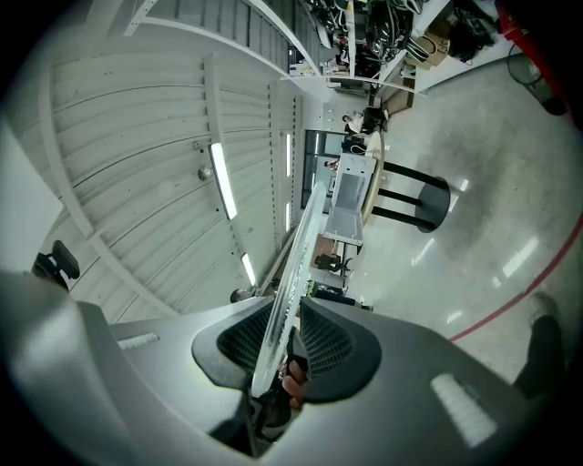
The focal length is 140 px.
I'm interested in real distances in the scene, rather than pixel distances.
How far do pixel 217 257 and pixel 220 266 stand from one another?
1.043ft

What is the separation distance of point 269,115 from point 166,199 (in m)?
3.425

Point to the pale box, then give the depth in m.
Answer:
[352,196], 1.122 m

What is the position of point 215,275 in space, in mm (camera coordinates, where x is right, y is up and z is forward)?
(-1801, -1012, 2966)

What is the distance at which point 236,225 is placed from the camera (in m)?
3.094

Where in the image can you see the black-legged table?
[411, 196]

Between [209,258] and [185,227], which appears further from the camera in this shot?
[209,258]

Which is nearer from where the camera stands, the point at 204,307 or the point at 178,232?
the point at 178,232

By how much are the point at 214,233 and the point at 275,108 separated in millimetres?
3733

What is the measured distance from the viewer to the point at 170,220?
1.708 metres

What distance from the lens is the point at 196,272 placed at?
2.403 metres

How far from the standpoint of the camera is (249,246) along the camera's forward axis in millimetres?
4109

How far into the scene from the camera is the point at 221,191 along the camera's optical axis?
2.069m

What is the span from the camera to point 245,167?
118.91 inches

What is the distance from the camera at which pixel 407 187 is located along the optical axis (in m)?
1.732

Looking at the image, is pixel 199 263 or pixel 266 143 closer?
pixel 199 263

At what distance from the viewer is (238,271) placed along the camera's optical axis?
12.691ft

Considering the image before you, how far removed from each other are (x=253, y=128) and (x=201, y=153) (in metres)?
1.632

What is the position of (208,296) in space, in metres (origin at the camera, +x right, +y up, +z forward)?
(-1.968, -1.506, 2.816)
